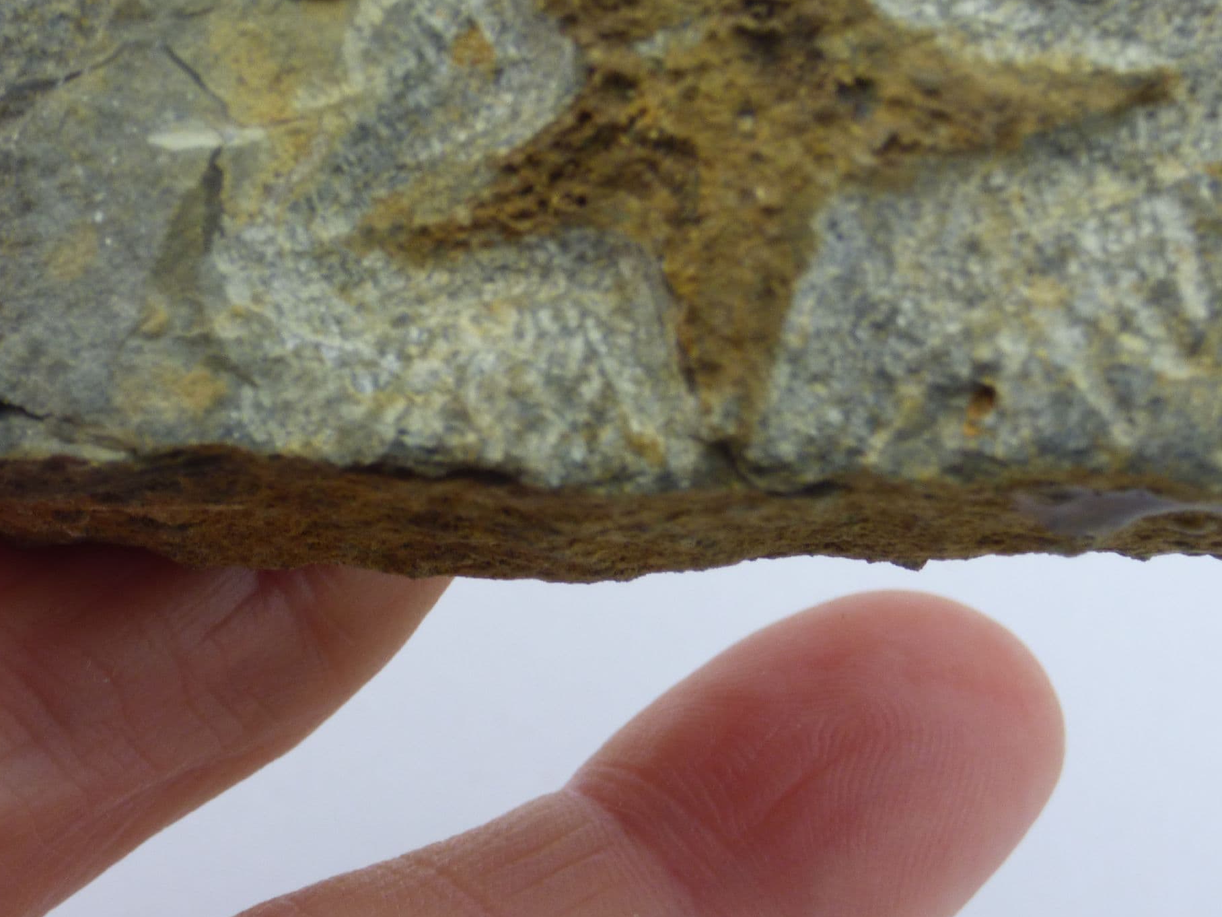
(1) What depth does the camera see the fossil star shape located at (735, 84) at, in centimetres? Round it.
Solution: ~11 centimetres
